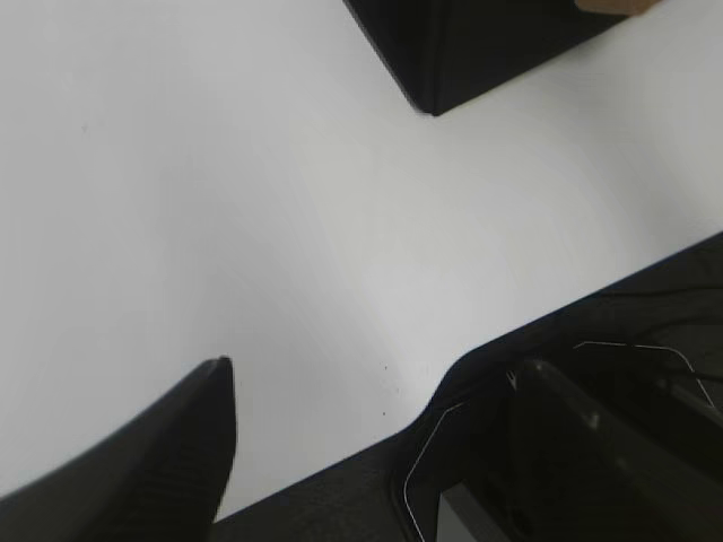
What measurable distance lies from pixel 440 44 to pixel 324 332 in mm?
186

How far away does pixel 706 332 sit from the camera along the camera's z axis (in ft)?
3.940

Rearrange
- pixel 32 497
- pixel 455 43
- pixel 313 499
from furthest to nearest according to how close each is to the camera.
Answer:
pixel 313 499
pixel 455 43
pixel 32 497

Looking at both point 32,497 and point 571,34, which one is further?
point 571,34

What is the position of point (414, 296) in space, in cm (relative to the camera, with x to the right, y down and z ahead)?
(3.2, 2.6, 35.7)

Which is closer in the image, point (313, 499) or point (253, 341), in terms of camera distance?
point (253, 341)

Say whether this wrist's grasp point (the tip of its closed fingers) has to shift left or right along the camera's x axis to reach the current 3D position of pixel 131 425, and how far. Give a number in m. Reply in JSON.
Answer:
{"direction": "left", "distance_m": 0.040}

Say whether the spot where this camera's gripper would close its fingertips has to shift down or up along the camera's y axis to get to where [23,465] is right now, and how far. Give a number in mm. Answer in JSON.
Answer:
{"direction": "down", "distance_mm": 94}

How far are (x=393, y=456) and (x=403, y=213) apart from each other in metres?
0.892

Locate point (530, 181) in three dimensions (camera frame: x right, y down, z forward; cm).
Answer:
(11.2, -5.0, 37.5)

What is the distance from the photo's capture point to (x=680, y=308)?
3.971ft

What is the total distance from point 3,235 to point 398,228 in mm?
258

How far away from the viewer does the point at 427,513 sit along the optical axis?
1.126 m

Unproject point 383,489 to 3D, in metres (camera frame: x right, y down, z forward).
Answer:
(0.038, 0.476, 1.134)

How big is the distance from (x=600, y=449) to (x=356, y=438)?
0.273 m

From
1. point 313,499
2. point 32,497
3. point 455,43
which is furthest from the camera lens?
point 313,499

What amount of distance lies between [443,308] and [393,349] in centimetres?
4.1

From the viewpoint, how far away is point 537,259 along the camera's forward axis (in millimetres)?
363

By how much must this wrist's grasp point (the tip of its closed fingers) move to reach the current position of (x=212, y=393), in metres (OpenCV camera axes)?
(-0.030, -0.007, -0.017)

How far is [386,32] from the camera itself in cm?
37.3

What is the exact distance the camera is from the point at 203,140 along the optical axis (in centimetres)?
38.2

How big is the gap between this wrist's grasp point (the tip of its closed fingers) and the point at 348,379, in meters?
0.231

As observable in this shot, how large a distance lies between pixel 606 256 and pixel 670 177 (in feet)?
0.238

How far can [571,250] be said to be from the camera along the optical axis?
0.364m

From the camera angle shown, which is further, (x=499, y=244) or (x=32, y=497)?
(x=499, y=244)

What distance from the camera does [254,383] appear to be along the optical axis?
13.60 inches

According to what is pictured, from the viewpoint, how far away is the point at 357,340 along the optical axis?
35.2 centimetres
